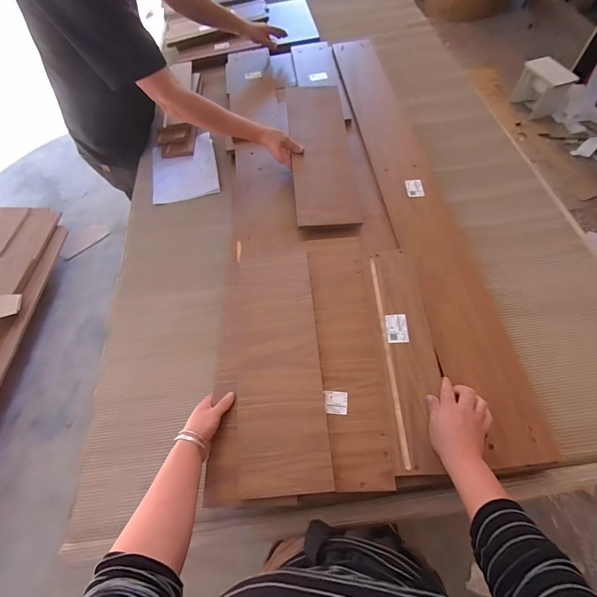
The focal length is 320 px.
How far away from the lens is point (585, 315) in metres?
0.69

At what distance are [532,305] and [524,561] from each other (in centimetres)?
57.0

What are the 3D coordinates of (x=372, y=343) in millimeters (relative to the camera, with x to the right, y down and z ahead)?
(147, 89, 637)

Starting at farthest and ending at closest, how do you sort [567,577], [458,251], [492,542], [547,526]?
[547,526], [458,251], [492,542], [567,577]

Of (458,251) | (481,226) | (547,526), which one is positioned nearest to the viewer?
(458,251)

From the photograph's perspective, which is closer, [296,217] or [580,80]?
[296,217]

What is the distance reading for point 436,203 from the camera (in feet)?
2.61

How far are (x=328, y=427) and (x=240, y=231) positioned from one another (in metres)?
0.53

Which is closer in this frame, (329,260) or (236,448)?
(236,448)

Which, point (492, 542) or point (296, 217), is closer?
point (492, 542)

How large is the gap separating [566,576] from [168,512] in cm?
44.3

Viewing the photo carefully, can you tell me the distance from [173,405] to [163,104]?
2.429 feet

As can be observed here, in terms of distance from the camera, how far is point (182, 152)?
1.06m

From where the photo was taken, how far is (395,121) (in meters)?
0.93

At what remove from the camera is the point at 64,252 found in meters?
1.87

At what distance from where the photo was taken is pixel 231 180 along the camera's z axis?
95.9 cm

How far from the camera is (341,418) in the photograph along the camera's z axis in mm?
579

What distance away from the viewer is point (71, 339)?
1.65m

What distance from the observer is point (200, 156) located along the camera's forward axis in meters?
1.05

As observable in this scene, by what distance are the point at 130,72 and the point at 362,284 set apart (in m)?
0.79

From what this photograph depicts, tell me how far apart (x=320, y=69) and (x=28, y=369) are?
185.3 centimetres

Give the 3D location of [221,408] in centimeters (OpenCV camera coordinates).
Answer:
(-14.0, 19.8, 58.0)

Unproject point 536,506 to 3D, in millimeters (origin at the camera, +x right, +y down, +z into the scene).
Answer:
(856, 750, 1156)
